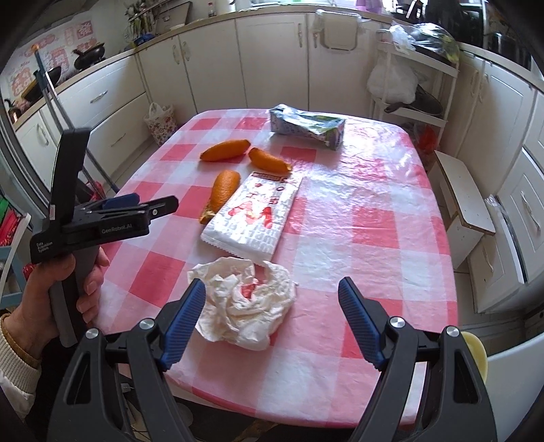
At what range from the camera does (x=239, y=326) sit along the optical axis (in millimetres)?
127

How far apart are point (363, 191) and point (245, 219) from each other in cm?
15.7

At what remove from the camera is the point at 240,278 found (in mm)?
162

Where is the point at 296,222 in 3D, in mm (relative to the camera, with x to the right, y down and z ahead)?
(27, -6, 229)

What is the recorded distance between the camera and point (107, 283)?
0.188 metres

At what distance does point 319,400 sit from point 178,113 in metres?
1.602

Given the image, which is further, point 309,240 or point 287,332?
point 309,240

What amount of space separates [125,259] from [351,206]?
0.285 m

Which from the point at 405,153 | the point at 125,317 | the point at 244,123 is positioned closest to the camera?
the point at 125,317

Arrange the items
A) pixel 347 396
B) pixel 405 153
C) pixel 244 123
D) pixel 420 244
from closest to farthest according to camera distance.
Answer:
pixel 347 396 < pixel 420 244 < pixel 405 153 < pixel 244 123

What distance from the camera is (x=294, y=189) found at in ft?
0.832

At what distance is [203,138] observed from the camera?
0.372m

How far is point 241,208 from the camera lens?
0.223 meters

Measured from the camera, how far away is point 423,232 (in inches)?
7.99

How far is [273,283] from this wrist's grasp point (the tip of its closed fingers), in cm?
3.0

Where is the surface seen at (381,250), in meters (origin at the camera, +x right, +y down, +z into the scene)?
(0.114, 0.024, 0.197)

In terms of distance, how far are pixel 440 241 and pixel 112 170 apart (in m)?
1.520

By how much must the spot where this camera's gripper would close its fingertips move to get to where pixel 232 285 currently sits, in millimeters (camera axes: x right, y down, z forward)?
(-30, 4, 13)

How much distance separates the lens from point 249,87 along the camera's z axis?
3.306 ft

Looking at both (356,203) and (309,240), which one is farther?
(356,203)

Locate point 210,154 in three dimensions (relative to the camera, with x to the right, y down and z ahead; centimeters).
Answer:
(-9.6, -11.5, 30.5)

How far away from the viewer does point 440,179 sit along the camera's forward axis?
614 mm

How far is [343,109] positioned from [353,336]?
1.155 metres

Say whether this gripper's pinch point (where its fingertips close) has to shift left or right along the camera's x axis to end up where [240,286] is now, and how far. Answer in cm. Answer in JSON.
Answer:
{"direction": "left", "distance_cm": 2.5}

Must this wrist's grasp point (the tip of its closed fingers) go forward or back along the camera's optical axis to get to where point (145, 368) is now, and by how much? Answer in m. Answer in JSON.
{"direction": "back", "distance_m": 0.080}

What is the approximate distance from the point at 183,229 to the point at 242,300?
0.445 ft

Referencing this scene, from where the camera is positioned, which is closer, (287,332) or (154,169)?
(287,332)
